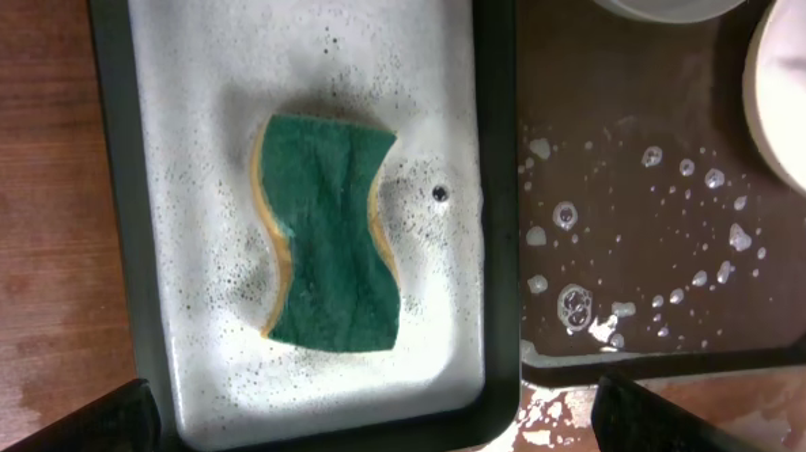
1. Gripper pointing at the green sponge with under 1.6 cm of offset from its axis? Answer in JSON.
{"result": false}
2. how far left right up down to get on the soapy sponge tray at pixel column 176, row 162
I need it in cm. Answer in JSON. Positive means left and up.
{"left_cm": 10.2, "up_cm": 1.3}
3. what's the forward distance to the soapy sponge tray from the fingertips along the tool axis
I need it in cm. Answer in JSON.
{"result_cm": 14.5}
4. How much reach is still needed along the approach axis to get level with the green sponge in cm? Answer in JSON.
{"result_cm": 12.9}
